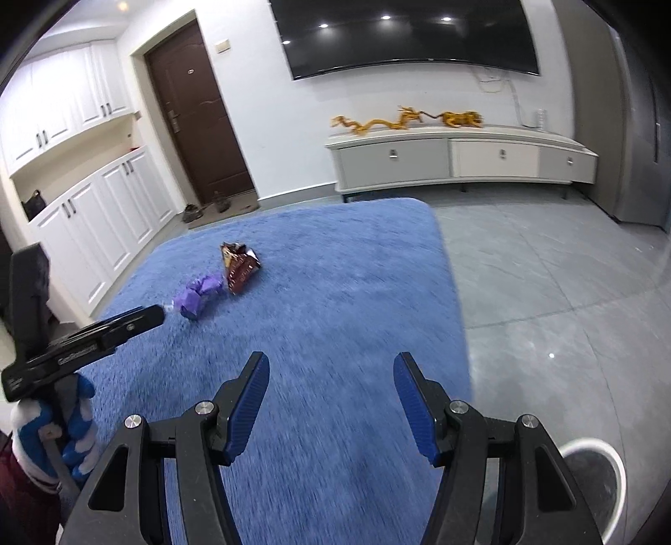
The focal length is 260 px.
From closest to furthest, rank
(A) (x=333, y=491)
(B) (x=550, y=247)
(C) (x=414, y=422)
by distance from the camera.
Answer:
(C) (x=414, y=422), (A) (x=333, y=491), (B) (x=550, y=247)

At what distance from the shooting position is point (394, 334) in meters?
0.196

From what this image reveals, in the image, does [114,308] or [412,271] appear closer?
[412,271]

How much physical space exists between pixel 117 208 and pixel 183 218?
741 millimetres

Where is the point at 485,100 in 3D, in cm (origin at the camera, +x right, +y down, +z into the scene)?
(95.2, -118.3, 104.5)

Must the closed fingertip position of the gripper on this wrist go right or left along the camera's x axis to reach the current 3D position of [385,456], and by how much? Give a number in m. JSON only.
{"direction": "right", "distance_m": 0.031}

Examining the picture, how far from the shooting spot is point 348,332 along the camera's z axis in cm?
20.8

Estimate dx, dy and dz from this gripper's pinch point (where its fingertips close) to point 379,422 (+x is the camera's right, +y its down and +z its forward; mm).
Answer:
(30, 48, 19)

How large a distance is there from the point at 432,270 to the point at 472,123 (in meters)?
1.448

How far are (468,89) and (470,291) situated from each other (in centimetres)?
128.6

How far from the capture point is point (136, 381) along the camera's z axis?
21.7cm

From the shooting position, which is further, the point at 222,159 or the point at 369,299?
the point at 222,159

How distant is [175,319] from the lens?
279 millimetres

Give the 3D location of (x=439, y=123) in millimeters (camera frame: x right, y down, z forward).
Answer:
(628, -977, 1168)

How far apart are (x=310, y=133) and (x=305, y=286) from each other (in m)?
1.468

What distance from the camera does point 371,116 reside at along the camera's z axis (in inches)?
49.35

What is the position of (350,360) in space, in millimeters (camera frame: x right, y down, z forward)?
(14, 52, 188)

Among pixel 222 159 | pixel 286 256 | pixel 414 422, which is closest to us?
pixel 414 422

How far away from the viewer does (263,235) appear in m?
0.375

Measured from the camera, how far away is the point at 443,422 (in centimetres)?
7.2

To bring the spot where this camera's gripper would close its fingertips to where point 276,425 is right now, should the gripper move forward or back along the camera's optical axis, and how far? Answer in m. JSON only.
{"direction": "forward", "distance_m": 0.032}

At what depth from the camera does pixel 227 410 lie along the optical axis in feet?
0.232

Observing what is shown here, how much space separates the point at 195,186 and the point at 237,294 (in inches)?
102.57

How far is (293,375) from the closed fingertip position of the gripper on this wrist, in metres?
0.075

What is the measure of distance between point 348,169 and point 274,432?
1324mm

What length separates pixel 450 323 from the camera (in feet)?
0.622
